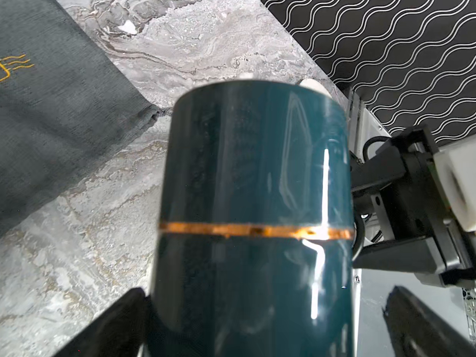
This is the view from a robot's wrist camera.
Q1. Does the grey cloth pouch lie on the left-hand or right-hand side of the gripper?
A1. left

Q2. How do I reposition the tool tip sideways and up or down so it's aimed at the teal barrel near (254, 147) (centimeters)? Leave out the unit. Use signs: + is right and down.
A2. -0.5, -5.7

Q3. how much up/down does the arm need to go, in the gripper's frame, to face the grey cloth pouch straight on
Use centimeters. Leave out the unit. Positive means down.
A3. -2.0

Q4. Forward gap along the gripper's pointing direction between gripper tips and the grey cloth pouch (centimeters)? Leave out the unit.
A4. 16.0

